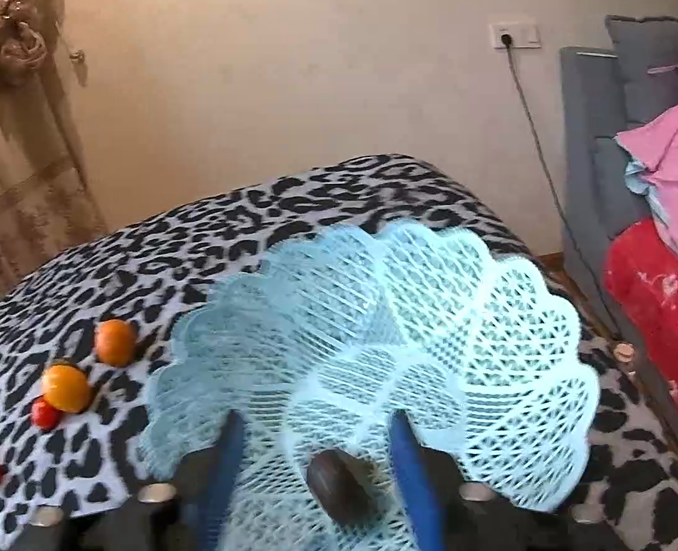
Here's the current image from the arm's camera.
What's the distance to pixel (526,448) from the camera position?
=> 14.5 centimeters.
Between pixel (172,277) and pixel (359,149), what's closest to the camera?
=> The closer one is pixel (172,277).
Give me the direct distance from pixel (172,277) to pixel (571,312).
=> They're about 36.5 centimeters apart.
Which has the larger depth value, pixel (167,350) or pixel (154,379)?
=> Pixel (167,350) is farther.
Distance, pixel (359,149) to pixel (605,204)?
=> My estimate is 81.8 centimeters.
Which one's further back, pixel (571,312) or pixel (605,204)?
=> Pixel (605,204).
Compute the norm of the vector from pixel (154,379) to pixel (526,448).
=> Close to 18.8 centimeters.
